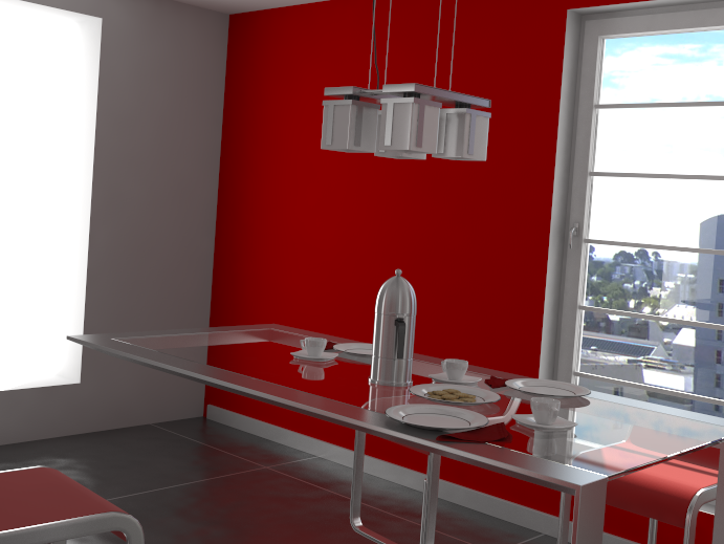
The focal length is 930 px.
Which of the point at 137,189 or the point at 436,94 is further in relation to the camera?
the point at 137,189

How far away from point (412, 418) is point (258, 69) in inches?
163

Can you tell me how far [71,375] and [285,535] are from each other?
2.05 meters

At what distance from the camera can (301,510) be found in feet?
14.4

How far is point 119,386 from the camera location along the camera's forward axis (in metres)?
5.61

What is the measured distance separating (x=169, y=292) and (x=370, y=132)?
3709 mm

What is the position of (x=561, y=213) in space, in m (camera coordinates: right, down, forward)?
(0.93, -0.27, 4.33)

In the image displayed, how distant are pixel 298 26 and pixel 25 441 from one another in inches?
111

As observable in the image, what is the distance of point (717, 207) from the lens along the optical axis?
12.7 ft

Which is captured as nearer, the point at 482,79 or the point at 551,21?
the point at 551,21

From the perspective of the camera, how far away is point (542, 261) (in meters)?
4.31

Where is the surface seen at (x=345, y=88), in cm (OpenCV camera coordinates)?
(-4, -45, 229)

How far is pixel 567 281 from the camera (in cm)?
434

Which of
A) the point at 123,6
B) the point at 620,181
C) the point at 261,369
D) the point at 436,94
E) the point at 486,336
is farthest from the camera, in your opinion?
the point at 123,6

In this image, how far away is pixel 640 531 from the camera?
3.98 metres

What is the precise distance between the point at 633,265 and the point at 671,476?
1649 mm

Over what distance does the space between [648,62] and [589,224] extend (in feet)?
2.52

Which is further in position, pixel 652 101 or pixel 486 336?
pixel 486 336

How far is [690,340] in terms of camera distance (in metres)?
3.95

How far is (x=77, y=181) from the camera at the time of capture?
545 cm

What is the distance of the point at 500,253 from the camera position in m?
4.47

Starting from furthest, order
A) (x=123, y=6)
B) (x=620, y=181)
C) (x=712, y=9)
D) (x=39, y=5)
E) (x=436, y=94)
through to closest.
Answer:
(x=123, y=6)
(x=39, y=5)
(x=620, y=181)
(x=712, y=9)
(x=436, y=94)

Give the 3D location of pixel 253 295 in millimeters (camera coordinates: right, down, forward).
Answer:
(-672, 141, 5744)
